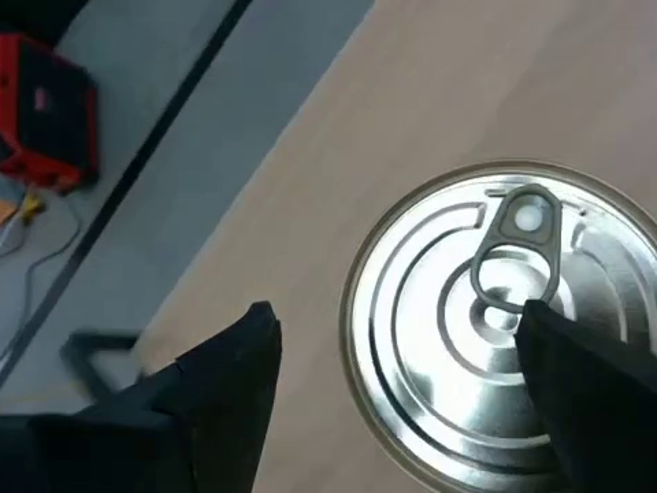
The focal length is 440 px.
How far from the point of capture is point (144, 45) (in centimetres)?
142.6

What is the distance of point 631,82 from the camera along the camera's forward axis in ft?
0.502

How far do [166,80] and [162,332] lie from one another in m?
1.320

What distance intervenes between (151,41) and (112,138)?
0.325 meters

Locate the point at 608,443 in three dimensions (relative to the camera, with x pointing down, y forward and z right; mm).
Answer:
(33, 70, 47)

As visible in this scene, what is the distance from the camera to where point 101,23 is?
153.4 cm

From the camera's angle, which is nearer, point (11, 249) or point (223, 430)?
point (223, 430)

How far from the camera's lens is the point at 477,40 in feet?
0.595

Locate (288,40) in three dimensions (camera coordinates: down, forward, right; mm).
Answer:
(-537, 1164, -103)

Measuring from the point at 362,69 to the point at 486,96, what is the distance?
59 millimetres

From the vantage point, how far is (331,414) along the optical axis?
0.597 ft

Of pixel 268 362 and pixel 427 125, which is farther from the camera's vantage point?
pixel 427 125

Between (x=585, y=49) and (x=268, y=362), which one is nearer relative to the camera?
(x=268, y=362)

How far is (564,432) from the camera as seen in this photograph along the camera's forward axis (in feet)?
0.269

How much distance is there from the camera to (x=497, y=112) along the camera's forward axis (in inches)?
6.75

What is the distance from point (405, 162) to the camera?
0.184 meters

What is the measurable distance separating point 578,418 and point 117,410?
0.077m
